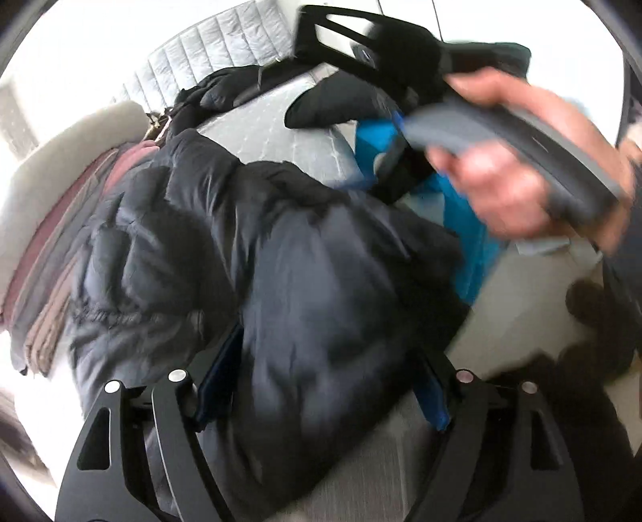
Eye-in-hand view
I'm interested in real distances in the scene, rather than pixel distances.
Between the spot at <209, 68> and the spot at <125, 140>, what's the distance? No need to be exact. Say it as you would aloud. Ninety-two centimetres
Between the spot at <238, 70> and the spot at <226, 64>, what's the distance? No need to be exact. Say it as you would aloud. Thirty-four centimetres
What's the distance from my viewpoint to the spot at <227, 60>? No need to be exact. Say it as you would aloud. One hundred two centimetres
